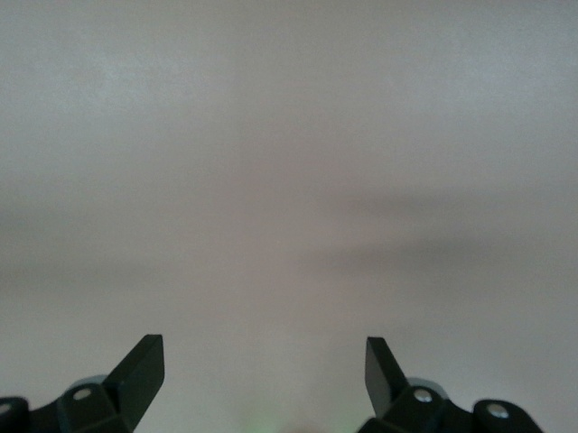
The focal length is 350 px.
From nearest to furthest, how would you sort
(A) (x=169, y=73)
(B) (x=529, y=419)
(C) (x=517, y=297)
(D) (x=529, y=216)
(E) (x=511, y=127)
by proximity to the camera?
(B) (x=529, y=419), (A) (x=169, y=73), (E) (x=511, y=127), (D) (x=529, y=216), (C) (x=517, y=297)

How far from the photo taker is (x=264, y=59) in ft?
1.50

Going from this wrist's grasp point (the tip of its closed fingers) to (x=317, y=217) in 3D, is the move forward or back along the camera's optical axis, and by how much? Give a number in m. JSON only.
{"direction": "forward", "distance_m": 0.354}

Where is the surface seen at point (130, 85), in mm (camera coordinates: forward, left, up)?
(458, 212, 176)

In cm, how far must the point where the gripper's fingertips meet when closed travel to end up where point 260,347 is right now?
43.7

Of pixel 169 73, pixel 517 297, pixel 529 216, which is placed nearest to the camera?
pixel 169 73

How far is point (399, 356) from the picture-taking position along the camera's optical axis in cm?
58.8

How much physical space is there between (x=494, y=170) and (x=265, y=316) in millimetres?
410

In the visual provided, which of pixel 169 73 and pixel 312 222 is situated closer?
pixel 169 73

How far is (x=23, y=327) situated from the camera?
1.777 feet

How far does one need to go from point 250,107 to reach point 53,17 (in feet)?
0.87

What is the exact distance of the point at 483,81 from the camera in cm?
47.8

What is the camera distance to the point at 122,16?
17.20 inches

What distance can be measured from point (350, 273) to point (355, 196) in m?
0.12

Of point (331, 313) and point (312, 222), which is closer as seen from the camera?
point (312, 222)

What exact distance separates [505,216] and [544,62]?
0.717 ft

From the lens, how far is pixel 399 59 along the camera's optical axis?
466mm

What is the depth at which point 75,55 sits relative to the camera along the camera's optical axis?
1.464ft

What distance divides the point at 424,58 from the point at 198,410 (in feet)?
2.16

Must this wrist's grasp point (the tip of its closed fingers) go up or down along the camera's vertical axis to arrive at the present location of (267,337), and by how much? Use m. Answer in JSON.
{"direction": "down", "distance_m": 0.135}

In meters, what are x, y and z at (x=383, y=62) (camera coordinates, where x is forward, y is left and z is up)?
(0.466, -0.123, 0.208)

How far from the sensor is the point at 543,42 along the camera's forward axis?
1.538ft

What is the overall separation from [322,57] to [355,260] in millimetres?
294

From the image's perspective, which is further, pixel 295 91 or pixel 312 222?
pixel 312 222

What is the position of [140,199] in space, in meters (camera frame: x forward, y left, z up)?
(0.498, 0.216, 0.026)

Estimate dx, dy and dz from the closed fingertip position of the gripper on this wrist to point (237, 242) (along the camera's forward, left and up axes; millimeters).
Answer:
(358, 70, 23)

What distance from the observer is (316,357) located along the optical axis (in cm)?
58.1
